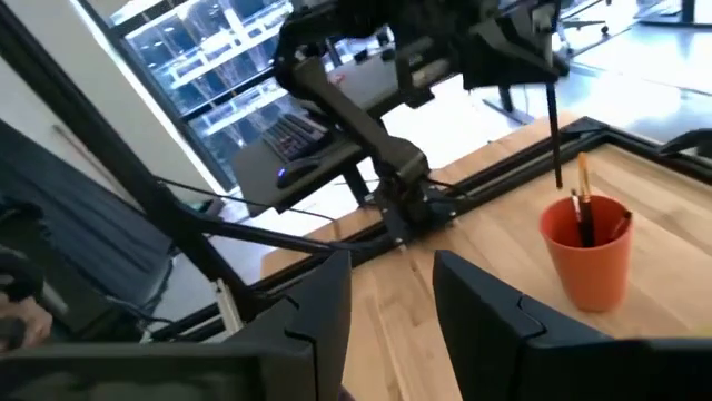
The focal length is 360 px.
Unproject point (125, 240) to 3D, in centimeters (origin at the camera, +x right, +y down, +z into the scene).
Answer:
(-185.0, 31.2, 277.6)

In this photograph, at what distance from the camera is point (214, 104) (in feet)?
11.23

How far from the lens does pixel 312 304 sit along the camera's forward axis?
0.07 metres

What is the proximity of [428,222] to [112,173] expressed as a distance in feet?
1.64

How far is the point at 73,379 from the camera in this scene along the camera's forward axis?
0.113 ft

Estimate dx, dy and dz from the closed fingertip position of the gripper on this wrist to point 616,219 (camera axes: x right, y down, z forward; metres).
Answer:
(0.259, 0.003, 0.271)

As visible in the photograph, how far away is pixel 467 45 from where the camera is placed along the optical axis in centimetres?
30.4

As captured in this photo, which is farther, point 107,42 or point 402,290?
point 107,42

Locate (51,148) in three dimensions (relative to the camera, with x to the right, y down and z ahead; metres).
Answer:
(-2.481, -0.406, 2.838)

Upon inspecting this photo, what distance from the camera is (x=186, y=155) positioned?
336.1 centimetres

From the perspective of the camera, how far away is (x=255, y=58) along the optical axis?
130.46 inches

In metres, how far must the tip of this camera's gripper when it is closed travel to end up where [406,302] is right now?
0.47

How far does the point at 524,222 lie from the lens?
22.86 inches

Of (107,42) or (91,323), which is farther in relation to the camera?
(107,42)

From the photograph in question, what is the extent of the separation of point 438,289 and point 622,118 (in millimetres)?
2518

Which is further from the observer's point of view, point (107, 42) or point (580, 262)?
point (107, 42)

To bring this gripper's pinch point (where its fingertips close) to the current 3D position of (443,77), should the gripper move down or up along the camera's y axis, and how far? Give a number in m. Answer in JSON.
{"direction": "up", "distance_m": 0.128}

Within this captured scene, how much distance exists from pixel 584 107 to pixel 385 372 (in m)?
2.48

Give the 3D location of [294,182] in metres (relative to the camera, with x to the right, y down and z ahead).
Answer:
(-0.179, -0.046, 0.939)

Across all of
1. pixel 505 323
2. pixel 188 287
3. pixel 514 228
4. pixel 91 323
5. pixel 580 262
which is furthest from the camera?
pixel 188 287

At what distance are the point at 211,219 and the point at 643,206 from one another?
2.117ft

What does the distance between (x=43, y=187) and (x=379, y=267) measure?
108.66 inches

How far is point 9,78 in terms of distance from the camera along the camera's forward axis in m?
2.80

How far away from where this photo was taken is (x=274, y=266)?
772mm

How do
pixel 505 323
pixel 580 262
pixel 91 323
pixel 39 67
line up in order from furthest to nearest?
1. pixel 91 323
2. pixel 39 67
3. pixel 580 262
4. pixel 505 323

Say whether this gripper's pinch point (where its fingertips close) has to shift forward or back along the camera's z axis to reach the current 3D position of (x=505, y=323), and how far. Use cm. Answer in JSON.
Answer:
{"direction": "back", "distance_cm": 4.6}

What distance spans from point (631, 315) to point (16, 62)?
0.77m
